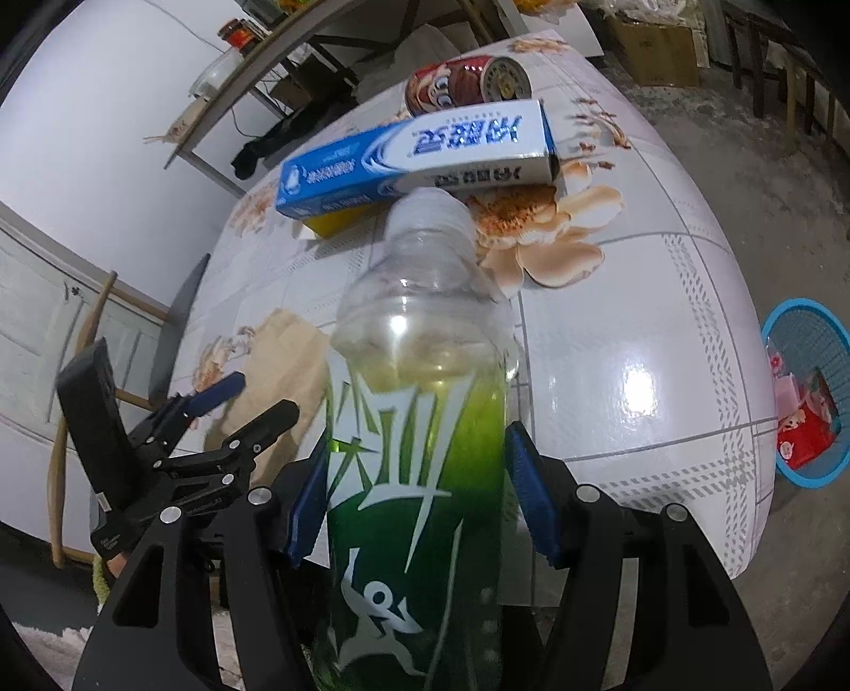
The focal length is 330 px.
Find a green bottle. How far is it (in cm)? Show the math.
Pixel: (420, 344)
Endpoints: (332, 438), (502, 443)
Span in the image = √((502 − 332)² + (443 − 438)²) = 170 px
Actual span ≈ 5.1 cm
Depth = focal length × actual span ÷ span in the image = 330 × 5.1 ÷ 170 = 9.9 cm
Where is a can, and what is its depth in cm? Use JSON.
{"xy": [482, 77], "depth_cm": 16.1}
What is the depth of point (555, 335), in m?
0.133
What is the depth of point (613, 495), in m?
0.097
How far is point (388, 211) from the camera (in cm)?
23.7
